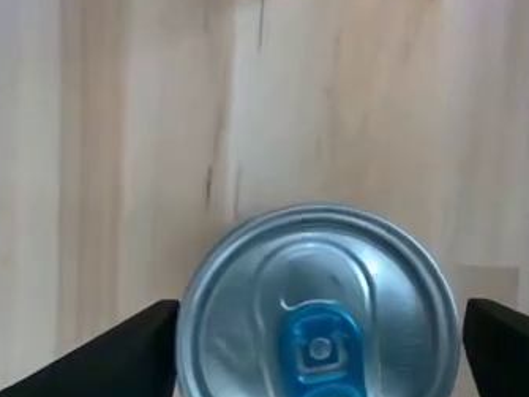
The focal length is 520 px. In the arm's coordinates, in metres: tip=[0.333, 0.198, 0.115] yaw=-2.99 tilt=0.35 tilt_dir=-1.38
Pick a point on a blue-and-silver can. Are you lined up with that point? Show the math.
Blue-and-silver can: at (321, 345)
Going straight down, the gripper lands at: (336, 325)
Error right in the picture ≈ -0.004 m
Error up in the picture ≈ -0.001 m
Picture right, in the arm's axes = (cos(yaw), sin(yaw)) = (cos(-2.99), sin(-2.99)) = (-0.989, -0.151)
Picture up, in the arm's axes = (-sin(yaw), cos(yaw)) = (0.151, -0.989)
Move = error right × picture right + error up × picture up = -0.004 × (-0.989, -0.151) + (-0.001) × (0.151, -0.989) = (0.004, 0.002) m
Goal = tip + move = (0.333, 0.198) + (0.004, 0.002) = (0.337, 0.200) m
Length of the move = √(0.004² + 0.002²) = 0.004 m
Lined up (within 0.02 m)? 0.004 < 0.02, so yes
